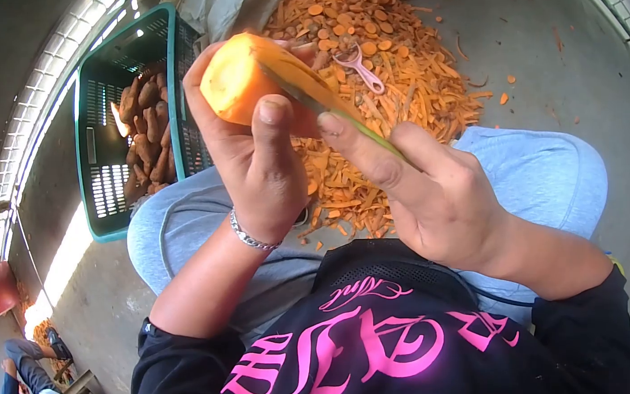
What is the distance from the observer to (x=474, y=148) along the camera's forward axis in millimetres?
494

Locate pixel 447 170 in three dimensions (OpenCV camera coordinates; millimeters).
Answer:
(78, -16, 148)

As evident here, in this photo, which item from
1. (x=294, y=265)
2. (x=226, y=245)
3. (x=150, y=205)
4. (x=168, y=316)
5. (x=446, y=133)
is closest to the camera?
(x=226, y=245)

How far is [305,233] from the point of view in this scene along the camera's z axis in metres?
0.75

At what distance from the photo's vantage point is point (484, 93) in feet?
2.13

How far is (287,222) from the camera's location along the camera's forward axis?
0.623 ft

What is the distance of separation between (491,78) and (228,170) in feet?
2.69

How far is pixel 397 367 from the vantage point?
0.560 feet

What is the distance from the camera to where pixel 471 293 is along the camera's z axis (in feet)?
0.96

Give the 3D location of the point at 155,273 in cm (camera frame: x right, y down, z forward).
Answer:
(-20.4, 9.3, 29.7)

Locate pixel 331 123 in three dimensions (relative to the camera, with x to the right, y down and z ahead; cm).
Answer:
(0.8, -3.7, 13.5)

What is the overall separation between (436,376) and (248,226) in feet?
0.57

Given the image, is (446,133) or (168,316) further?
(446,133)

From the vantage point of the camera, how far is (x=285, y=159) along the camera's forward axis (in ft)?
0.49

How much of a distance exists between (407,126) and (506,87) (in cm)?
76.1

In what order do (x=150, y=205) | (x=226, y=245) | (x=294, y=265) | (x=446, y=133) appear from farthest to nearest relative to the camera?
(x=446, y=133)
(x=294, y=265)
(x=150, y=205)
(x=226, y=245)

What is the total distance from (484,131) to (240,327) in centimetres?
61.7

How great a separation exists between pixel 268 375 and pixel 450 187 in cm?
19.7

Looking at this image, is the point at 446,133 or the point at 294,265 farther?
the point at 446,133

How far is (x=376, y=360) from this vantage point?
17.1cm

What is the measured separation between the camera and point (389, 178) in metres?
0.14

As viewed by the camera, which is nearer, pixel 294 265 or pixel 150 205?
pixel 150 205
